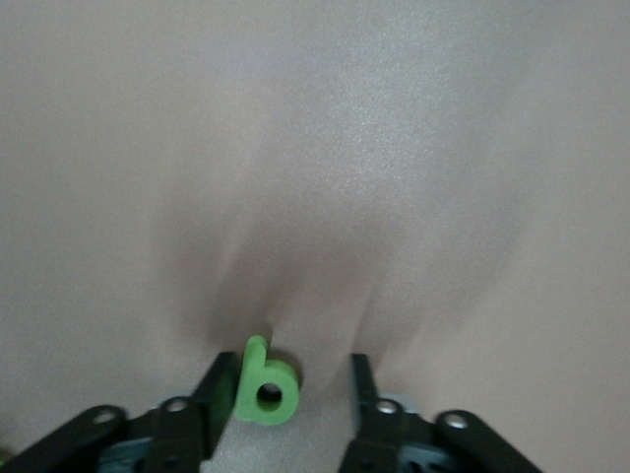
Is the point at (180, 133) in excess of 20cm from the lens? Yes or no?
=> no
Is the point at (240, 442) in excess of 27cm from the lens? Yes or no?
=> no
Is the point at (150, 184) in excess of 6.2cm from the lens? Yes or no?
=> yes
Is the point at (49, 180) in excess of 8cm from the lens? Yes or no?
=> yes
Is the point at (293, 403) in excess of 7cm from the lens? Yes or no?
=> yes
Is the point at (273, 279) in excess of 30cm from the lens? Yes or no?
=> no
